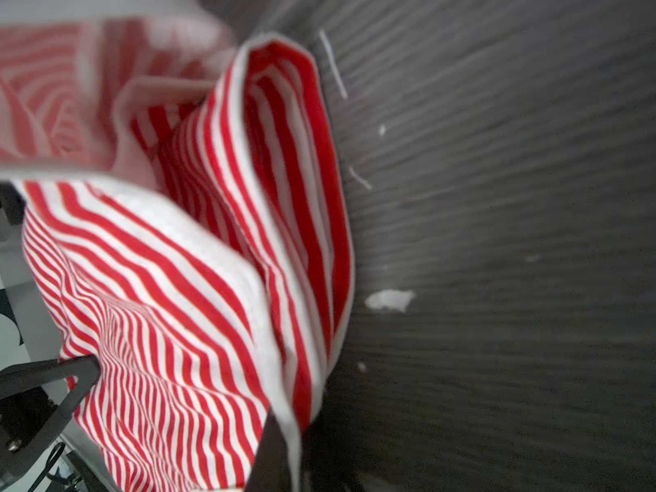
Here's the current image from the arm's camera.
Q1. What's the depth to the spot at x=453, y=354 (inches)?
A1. 3in

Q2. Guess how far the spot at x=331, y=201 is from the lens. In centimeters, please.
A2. 7cm

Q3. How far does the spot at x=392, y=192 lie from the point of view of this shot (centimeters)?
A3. 7cm

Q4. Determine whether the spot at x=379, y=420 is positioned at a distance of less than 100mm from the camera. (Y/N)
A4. Y

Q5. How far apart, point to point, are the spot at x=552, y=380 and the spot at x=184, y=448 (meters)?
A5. 0.16m

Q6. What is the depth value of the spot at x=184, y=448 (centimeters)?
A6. 14cm

